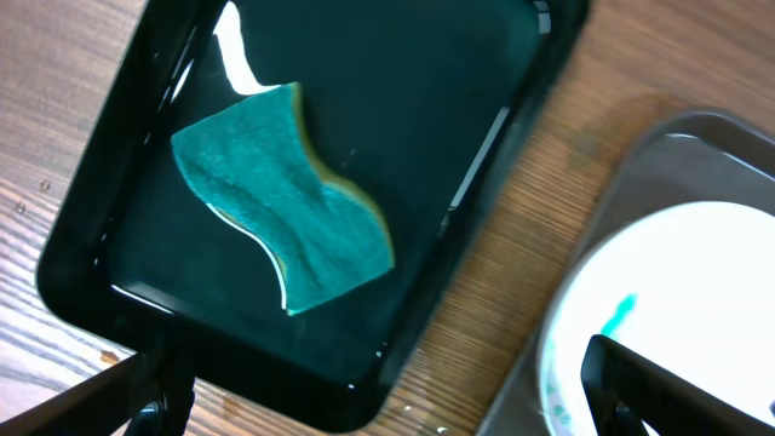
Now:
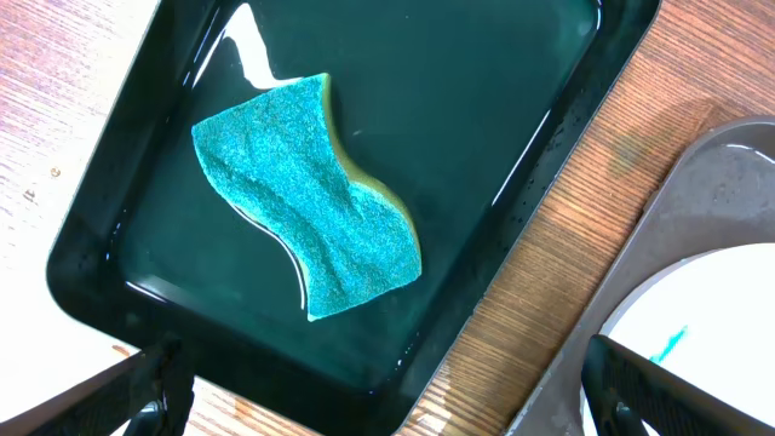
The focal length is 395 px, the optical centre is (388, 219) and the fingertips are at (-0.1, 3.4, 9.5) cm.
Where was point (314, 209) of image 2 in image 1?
[289, 208]
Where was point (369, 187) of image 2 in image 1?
[340, 186]
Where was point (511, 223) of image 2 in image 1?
[475, 214]
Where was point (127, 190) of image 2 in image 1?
[113, 200]
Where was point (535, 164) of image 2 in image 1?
[493, 158]
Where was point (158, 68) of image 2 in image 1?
[139, 81]
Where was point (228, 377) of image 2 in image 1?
[213, 373]
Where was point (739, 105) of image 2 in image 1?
[681, 99]
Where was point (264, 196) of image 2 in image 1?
[242, 198]
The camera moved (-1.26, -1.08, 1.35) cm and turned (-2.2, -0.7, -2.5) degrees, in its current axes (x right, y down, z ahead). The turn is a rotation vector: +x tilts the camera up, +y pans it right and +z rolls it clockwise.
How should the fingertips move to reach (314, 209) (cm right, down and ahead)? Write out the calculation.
In image 1: (289, 208)
Lens distortion: small
Without the rotation = (289, 208) rotated by (2.2, 0.7, 2.5) degrees = (295, 189)
Parallax in y = 189 − 209 = -20 px
Pixels from centre = 189 − 219 = -30 px
Depth = (focal length × move down − pixels from centre × move ahead) / parallax = (395 × (-1.08) − (-30) × 1.35) / (-20) = (-426.6 − (-40.5)) / (-20) = -386.1 / (-20) = 19.3 cm
Right of the camera = (x − centre x) × depth / focal length = (314 − 388) × 19.3 / 395 = -3.6 cm
Down from the camera = (y − centre y) × depth / focal length = (209 − 219) × 19.3 / 395 = -0.5 cm
Offset = (right, down, depth) − fingertips = (-3.6, -0.5, 19.3) − (-0.1, 3.4, 9.5) = (-3.5, -3.9, 9.8) cm
If I closed now, would that point be between the fingertips? no
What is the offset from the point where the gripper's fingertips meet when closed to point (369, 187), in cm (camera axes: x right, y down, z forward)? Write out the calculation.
In image 1: (340, 186)
Lens distortion: small
Without the rotation = (340, 186) rotated by (2.2, 0.7, 2.5) degrees = (347, 169)
Parallax in x = 347 − 369 = -22 px
Pixels from centre = 347 − 388 = -41 px
Depth = (focal length × move right − pixels from centre × move ahead) / parallax = (395 × (-1.26) − (-41) × 1.35) / (-22) = (-497.7 − (-55.35)) / (-22) = -442.35 / (-22) = 20.1 cm
Right of the camera = (x − centre x) × depth / focal length = (369 − 388) × 20.1 / 395 = -1.0 cm
Down from the camera = (y − centre y) × depth / focal length = (187 − 219) × 20.1 / 395 = -1.6 cm
Offset = (right, down, depth) − fingertips = (-1.0, -1.6, 20.1) − (-0.1, 3.4, 9.5) = (-0.9, -5.0, 10.6) cm
If I closed now, would that point be between the fingertips? no
